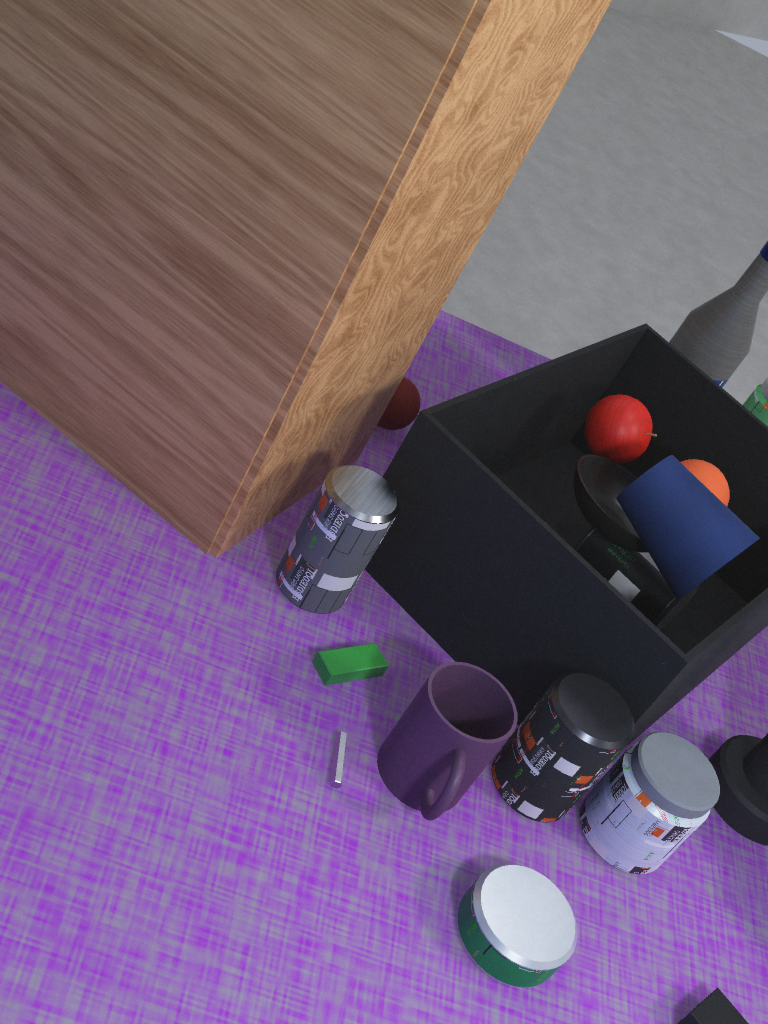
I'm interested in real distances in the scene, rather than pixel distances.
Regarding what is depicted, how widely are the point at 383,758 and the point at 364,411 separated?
33.8cm

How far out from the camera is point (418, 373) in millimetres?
1491

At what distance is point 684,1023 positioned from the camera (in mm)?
994

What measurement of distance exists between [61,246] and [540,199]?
2588 mm

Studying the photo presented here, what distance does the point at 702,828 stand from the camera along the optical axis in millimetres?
1166

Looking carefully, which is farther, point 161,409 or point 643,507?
point 643,507

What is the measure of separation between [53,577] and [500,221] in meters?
2.456

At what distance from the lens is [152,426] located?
1123 millimetres

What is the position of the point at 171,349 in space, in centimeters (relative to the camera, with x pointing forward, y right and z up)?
(107.9, -17.0, 13.0)

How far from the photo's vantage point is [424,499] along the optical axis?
115.3cm

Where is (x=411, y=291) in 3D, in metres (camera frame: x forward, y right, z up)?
(1.107, 0.023, 0.181)

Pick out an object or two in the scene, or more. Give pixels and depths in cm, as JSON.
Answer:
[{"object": "jar", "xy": [649, 802], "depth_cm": 104.4}]

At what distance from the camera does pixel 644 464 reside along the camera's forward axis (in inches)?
57.68

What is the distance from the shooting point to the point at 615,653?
3.530 feet

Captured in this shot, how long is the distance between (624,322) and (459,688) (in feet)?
7.534

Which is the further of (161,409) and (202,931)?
(161,409)

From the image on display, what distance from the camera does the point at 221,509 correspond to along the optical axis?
112.0 centimetres

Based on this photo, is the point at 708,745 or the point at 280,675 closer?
the point at 280,675
